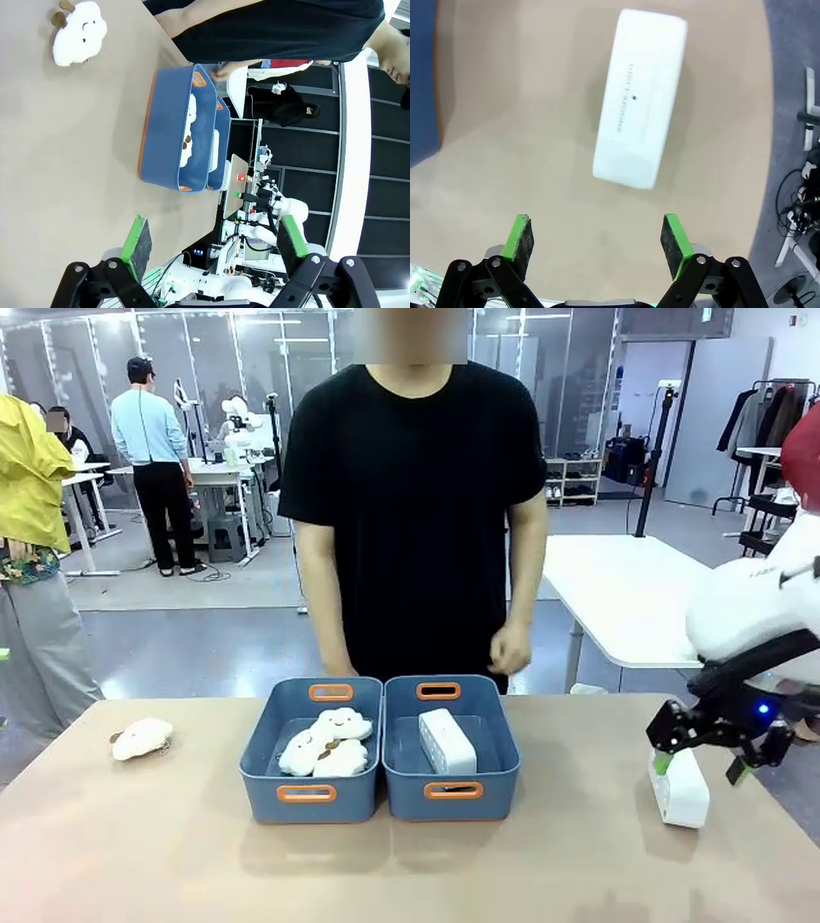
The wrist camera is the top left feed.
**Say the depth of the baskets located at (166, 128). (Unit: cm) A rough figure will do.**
46 centimeters

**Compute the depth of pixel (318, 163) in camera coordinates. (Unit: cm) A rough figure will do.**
396 centimeters

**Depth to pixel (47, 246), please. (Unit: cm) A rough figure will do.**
26 centimeters

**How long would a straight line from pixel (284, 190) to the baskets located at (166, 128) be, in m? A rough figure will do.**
4.14 meters

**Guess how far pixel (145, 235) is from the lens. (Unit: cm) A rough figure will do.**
13 centimeters

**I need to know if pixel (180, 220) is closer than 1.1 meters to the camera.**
Yes

